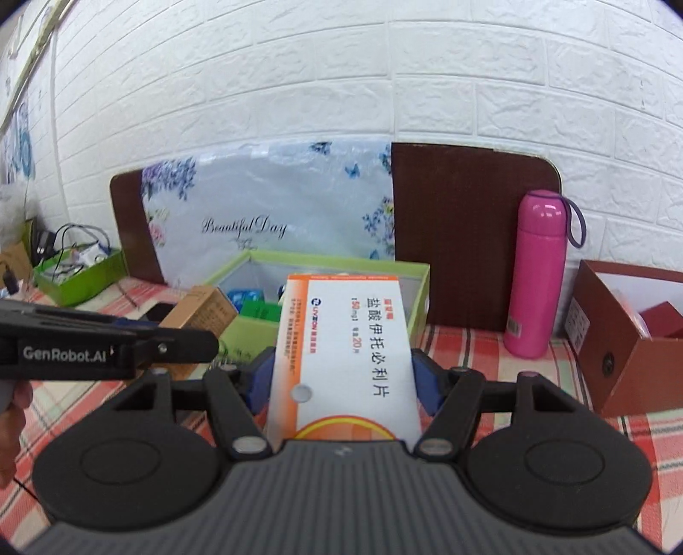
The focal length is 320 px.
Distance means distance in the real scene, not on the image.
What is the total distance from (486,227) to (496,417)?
0.221 metres

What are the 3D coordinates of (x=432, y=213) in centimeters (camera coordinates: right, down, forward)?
(10.8, -7.9, 37.5)

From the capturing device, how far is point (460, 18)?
26.8 cm

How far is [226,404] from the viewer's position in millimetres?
71

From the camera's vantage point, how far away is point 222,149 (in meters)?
0.449

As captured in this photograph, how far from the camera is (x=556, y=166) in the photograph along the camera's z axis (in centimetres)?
31.1

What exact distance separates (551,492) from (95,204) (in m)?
0.948

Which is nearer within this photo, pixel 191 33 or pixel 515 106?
pixel 515 106

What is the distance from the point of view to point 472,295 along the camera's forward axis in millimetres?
399

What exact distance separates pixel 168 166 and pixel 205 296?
1.445 ft

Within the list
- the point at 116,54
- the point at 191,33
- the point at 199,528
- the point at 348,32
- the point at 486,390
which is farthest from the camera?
the point at 116,54

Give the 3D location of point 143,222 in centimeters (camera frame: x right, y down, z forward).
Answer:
(-41.4, -11.6, 55.6)

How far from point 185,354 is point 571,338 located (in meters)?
0.435

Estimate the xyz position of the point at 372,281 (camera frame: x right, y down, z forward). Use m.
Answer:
(0.015, 0.002, 0.166)

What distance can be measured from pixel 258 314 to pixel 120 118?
0.560 metres

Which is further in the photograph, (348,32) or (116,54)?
(116,54)

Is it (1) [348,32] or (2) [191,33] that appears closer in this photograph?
(1) [348,32]

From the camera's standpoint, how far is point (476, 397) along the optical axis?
7.6cm

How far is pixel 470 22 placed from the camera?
267 millimetres

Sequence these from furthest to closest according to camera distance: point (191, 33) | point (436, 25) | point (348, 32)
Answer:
point (191, 33)
point (348, 32)
point (436, 25)

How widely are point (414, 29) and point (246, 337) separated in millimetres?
419

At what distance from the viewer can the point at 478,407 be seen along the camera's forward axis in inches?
2.94

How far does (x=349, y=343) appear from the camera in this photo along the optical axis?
0.138 m
